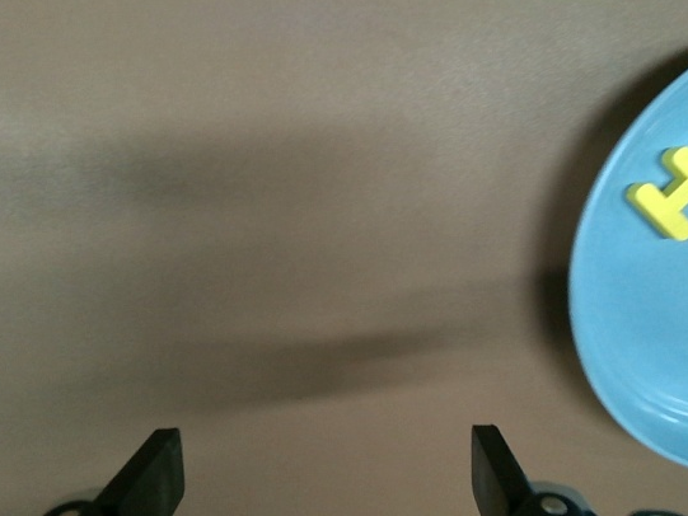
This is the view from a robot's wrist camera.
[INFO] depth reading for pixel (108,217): 21.6 cm
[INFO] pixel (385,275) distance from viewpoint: 22.0 cm
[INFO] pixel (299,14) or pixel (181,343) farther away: pixel (181,343)
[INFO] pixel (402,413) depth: 23.7 cm
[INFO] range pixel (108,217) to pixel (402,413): 16.1 cm
